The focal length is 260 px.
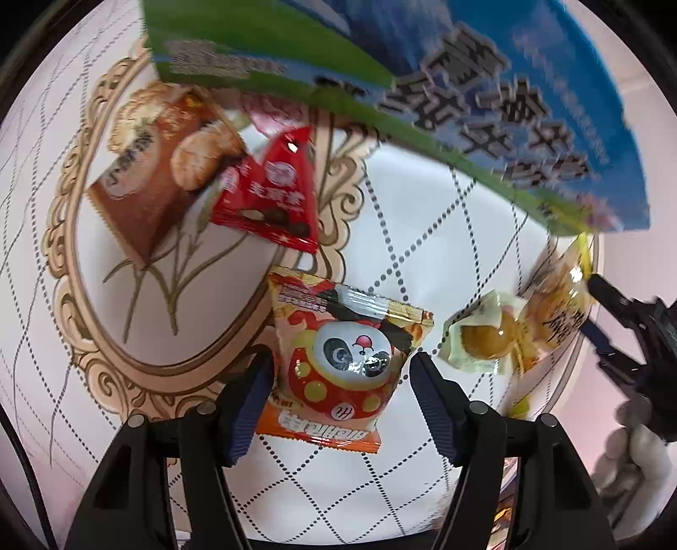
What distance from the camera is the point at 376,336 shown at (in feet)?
0.36

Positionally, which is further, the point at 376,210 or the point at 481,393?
the point at 481,393

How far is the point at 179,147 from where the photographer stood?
0.10 metres

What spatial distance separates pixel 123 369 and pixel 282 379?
10.1 centimetres

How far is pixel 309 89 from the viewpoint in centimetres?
9.1

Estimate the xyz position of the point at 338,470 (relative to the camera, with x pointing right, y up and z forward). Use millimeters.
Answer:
(-2, -123, 144)

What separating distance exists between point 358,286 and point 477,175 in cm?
10.4

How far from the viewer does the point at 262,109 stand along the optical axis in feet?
0.34

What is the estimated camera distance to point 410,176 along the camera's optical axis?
0.436ft

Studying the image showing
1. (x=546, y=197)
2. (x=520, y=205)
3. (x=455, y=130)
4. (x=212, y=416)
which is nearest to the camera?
(x=212, y=416)

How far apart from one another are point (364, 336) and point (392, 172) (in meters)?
0.09

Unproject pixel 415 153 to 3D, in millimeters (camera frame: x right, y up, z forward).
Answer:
(44, 78, 133)

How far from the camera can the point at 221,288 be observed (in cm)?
11.7

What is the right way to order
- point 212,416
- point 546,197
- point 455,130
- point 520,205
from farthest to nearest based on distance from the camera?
point 520,205
point 546,197
point 455,130
point 212,416

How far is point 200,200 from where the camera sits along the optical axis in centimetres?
10.7

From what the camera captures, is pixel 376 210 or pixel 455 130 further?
pixel 376 210

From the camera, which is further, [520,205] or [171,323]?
[520,205]

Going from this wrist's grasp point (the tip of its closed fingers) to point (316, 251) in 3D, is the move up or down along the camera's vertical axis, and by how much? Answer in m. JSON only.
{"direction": "up", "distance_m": 0.052}

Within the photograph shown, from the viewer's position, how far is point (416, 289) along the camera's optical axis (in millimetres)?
143

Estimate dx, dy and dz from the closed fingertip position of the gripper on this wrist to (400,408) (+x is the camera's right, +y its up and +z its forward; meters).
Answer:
(0.039, -0.044, 0.022)

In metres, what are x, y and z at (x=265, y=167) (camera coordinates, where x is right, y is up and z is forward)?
(-0.035, 0.056, 0.109)

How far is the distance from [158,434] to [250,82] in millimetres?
146

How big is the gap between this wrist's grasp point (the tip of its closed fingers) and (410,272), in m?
0.06

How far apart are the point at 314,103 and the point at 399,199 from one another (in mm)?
68

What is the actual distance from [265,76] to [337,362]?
130 millimetres

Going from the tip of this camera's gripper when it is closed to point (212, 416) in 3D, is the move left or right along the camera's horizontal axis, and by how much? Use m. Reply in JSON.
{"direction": "left", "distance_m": 0.040}

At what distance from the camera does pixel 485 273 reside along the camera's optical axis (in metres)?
0.15
